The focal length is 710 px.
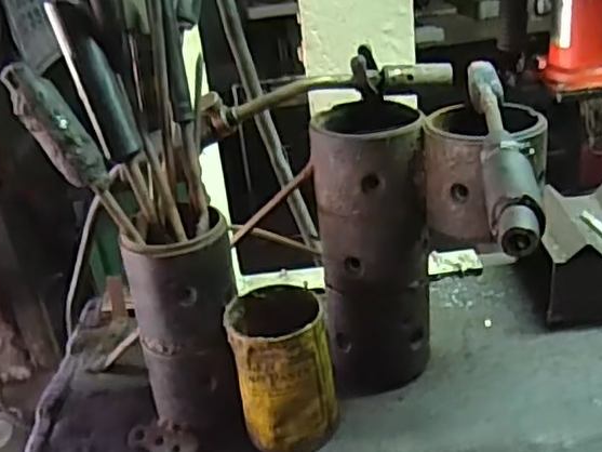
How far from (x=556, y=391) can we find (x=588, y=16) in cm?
54.9

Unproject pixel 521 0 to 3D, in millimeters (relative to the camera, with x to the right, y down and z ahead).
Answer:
(294, -300, 938)

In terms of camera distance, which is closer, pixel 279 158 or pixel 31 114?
pixel 31 114

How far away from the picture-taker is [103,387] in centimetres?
66.1

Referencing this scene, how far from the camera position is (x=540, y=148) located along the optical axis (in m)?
0.510

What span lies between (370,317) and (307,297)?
6.3 centimetres

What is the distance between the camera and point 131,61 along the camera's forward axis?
0.550 m

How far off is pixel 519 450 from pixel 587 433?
56mm

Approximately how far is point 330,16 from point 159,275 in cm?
40.5

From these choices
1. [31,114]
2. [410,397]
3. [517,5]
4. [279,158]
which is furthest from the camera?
[517,5]

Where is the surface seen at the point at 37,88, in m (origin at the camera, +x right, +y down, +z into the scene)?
(-0.181, -0.095, 0.500)

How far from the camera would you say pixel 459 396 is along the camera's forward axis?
0.598m

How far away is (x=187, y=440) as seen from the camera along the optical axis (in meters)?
0.582

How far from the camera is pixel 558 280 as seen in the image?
640 millimetres

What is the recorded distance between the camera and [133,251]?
1.731 ft

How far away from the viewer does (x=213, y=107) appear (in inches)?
23.47

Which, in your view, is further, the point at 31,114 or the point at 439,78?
the point at 439,78

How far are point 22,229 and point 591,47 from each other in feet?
5.179

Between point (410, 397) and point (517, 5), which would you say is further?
point (517, 5)

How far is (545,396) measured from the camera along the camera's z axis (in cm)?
58.2

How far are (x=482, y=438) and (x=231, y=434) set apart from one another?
199mm

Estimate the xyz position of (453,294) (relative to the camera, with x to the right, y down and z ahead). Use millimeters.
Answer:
(156, 70, 726)

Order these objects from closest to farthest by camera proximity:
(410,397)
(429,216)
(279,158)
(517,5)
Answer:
(429,216) < (410,397) < (279,158) < (517,5)
